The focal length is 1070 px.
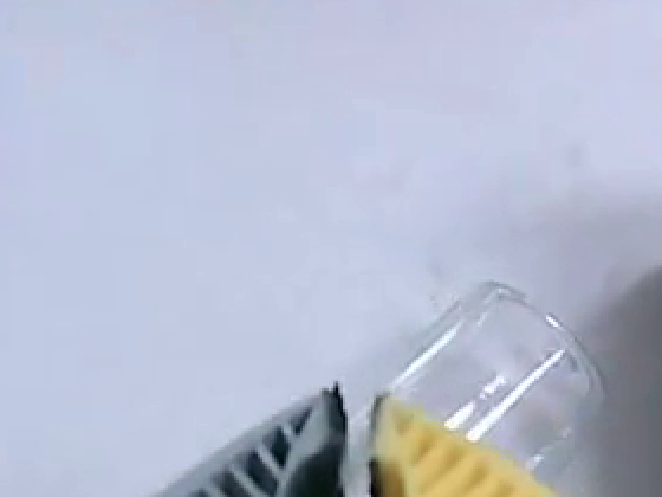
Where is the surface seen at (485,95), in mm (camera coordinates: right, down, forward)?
(46, -46, 316)

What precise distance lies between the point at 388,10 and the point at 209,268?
11.1 centimetres

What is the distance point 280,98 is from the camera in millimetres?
327

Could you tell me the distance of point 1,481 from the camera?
0.26 m

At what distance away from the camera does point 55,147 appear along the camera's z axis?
32.6cm

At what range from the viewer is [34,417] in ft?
0.89

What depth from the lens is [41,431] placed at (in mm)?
269

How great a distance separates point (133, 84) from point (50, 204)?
1.96 inches

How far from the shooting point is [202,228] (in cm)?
30.0

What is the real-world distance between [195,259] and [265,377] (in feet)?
0.14

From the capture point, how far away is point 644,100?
1.003ft

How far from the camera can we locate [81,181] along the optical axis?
1.038ft

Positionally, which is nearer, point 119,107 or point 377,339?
point 377,339

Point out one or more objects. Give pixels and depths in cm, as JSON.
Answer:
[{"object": "uncapped bottle", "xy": [483, 377], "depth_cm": 26.0}]

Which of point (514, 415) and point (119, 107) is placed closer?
point (514, 415)

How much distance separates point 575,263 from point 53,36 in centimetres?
18.9

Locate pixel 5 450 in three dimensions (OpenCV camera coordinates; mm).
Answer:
(-78, 48, 268)
